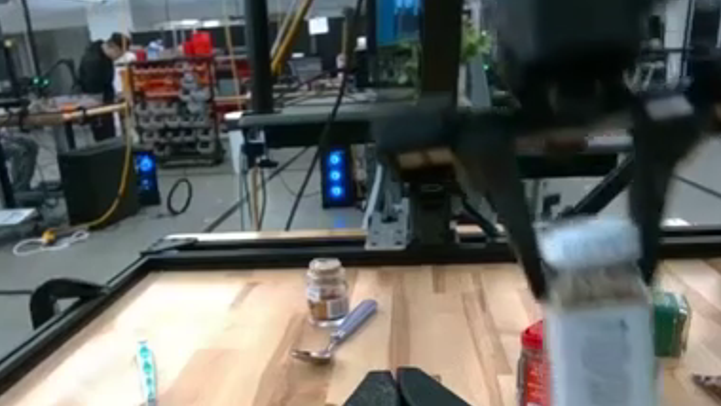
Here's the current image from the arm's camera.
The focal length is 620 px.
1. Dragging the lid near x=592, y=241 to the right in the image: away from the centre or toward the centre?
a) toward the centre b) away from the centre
b) away from the centre
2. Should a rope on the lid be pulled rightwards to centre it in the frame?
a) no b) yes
a) no
